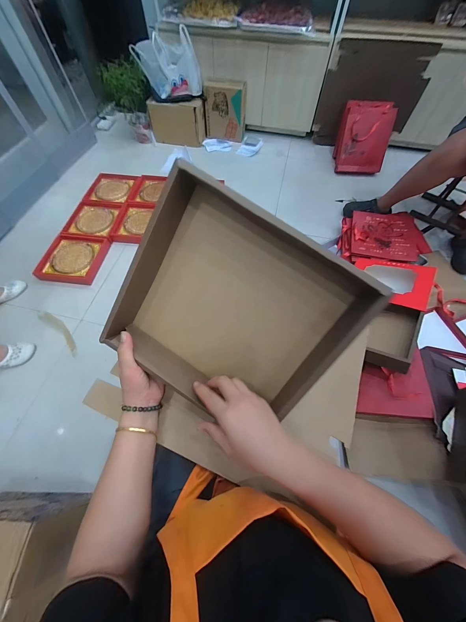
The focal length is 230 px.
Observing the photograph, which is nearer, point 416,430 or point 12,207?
point 416,430

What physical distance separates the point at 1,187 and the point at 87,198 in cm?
49.0

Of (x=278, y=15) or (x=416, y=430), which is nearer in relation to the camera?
(x=416, y=430)

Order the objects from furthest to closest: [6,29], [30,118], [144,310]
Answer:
[30,118], [6,29], [144,310]

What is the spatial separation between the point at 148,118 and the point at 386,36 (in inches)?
63.34

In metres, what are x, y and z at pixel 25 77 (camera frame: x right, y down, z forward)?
(-1.315, -1.477, 1.463)

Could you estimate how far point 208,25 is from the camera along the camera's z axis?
1.40 meters

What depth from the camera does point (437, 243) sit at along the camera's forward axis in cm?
148.5

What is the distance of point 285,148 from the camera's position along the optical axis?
1957 mm

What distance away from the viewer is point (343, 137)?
63.52 inches

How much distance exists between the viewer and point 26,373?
1026 millimetres

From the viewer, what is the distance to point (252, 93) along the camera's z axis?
1.69 m

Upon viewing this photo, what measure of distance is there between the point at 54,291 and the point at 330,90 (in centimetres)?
218.7

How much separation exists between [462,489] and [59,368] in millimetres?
1505

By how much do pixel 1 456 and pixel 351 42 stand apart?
2.73 meters

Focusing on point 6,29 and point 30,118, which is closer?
point 6,29

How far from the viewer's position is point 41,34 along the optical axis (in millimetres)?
1409

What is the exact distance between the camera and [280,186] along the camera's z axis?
5.445 feet

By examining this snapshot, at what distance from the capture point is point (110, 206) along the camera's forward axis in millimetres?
1480

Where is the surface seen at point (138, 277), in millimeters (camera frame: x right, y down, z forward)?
(-147, -52, 359)

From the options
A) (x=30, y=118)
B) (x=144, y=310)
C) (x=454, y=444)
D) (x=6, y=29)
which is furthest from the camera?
(x=30, y=118)

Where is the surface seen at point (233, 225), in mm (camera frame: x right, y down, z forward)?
(1, -135, 364)

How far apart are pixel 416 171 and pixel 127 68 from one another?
6.223 feet
